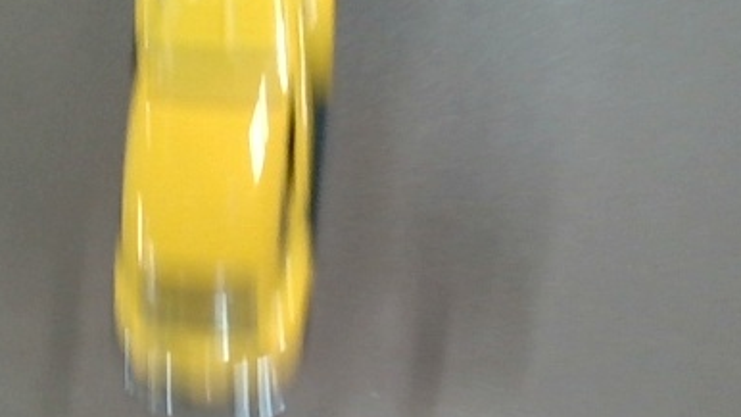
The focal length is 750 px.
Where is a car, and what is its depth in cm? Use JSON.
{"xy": [223, 246], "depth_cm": 14.3}
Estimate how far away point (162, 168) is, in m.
0.142
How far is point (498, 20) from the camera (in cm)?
18.5
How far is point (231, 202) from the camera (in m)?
0.142
